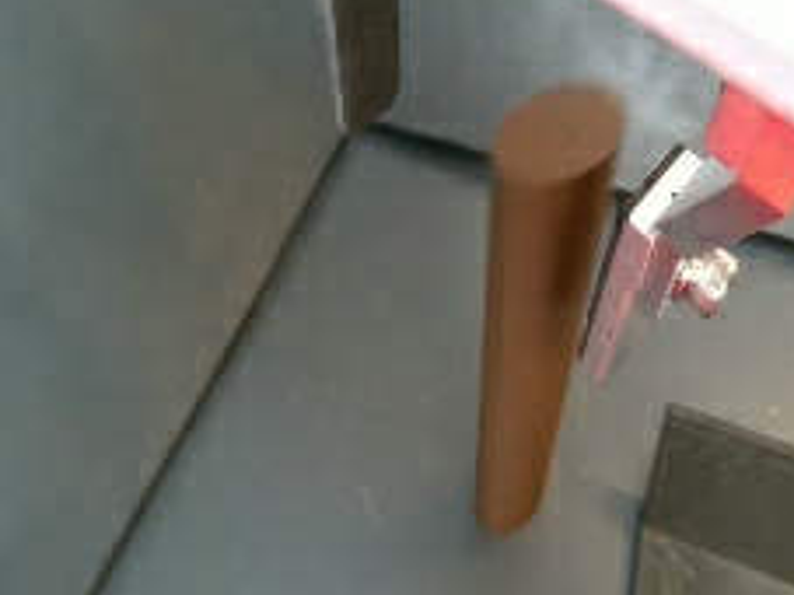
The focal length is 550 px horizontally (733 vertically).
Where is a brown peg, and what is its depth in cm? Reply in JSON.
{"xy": [554, 152], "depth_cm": 12.1}
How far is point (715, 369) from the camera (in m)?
0.271
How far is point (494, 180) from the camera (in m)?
0.127
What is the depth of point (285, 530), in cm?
23.9
